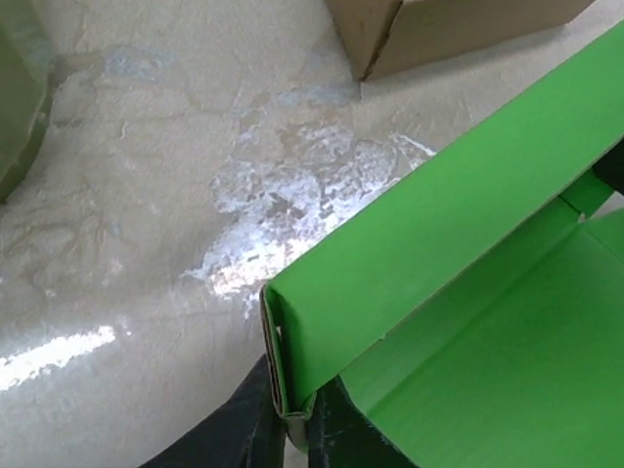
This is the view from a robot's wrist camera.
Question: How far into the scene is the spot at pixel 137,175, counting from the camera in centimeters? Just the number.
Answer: 19.0

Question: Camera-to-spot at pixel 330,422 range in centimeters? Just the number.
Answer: 9.4

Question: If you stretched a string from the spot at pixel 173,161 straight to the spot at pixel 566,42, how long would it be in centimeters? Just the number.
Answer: 16.1

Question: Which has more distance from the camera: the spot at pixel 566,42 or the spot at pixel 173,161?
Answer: spot at pixel 566,42

